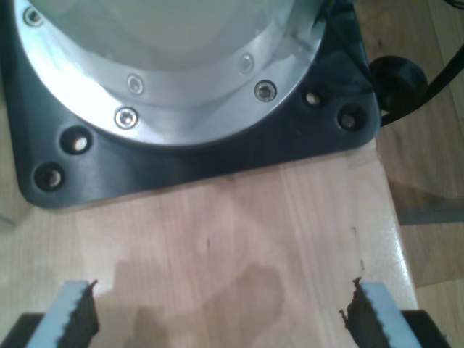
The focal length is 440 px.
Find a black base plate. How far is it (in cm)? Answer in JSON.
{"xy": [181, 170], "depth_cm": 17.7}
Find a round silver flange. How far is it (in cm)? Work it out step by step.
Location: (167, 80)
Opposite edges: (36, 73), (306, 73)
Size in the image = 306 - 36 = 270 px
Physical size ~ 10.2 cm
Distance = focal length * physical size / size in the image = 440 * 10.2 / 270 = 16.6 cm
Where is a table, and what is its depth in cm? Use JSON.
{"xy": [239, 239], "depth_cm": 17.8}
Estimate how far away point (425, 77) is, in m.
0.179
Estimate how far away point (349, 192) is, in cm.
18.2
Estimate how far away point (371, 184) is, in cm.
18.3
